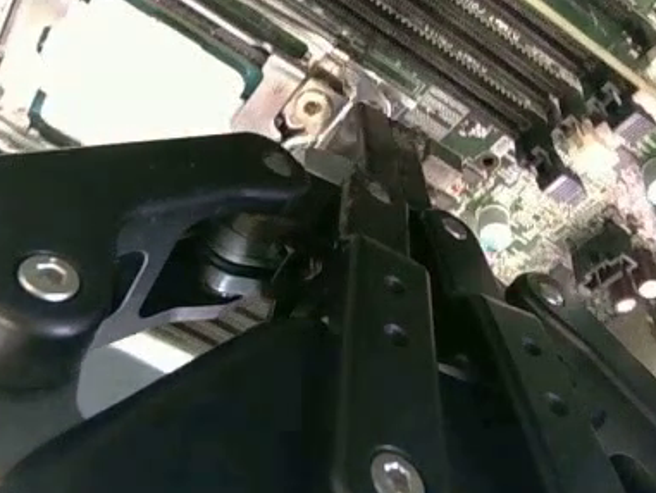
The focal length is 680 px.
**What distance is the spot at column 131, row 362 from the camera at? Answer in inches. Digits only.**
9.1

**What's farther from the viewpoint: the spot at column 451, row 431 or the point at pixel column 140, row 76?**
point at pixel column 140, row 76

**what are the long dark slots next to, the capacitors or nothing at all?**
the long dark slots are next to some capacitors on the circuit board.

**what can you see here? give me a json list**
["black gripper", "circuit board", "long dark slots", "screws", "capacitors", "shiny bright rectangular surface"]

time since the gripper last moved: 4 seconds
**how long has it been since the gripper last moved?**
it's been 4 seconds since the gripper last moved.

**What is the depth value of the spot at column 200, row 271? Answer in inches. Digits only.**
4.3

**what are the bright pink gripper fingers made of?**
they're black, not pink; material unclear

